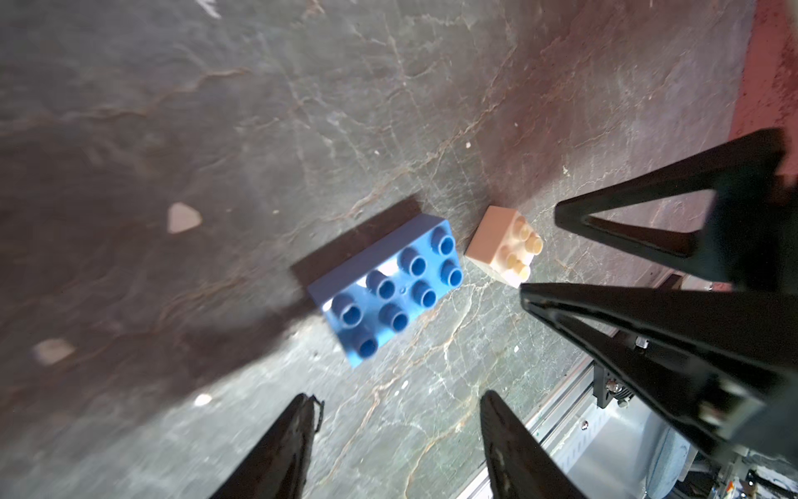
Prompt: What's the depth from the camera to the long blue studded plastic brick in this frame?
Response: 0.11 metres

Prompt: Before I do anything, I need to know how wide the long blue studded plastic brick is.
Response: 0.04 metres

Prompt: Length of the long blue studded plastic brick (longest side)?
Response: 0.06 metres

